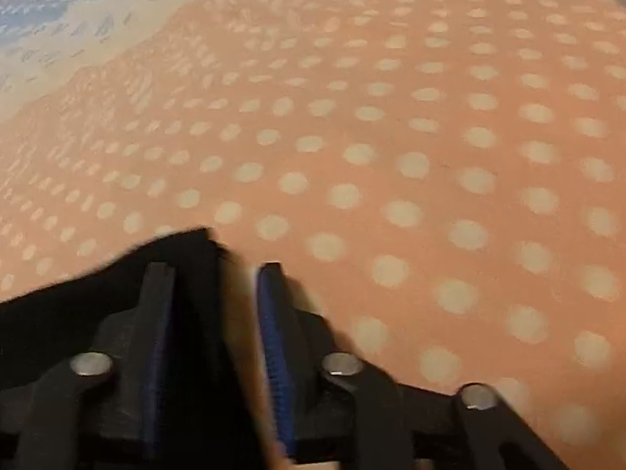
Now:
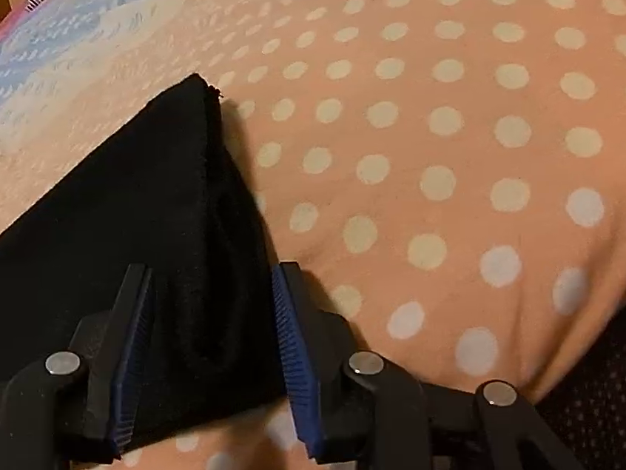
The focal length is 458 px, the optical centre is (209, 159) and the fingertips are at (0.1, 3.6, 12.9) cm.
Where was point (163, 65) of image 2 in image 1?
[136, 121]
